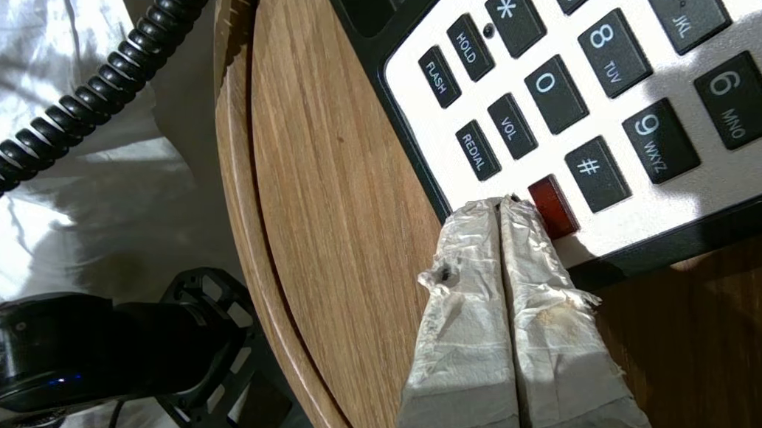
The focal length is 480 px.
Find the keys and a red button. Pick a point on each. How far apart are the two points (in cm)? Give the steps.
Keys: pixel (608, 72), depth ≈ 9.6 cm
Red button: pixel (552, 203), depth ≈ 11.4 cm
Gap in the image plane ≈ 2.6 cm
Depth gap = 11.4 - 9.6 = 1.8 cm
Distance = √(gap in the image plane² + depth gap²) = √(2.6² + 1.8²) = 3.2 cm
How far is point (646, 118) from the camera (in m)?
0.094
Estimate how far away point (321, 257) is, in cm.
22.2
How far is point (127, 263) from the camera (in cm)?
48.4
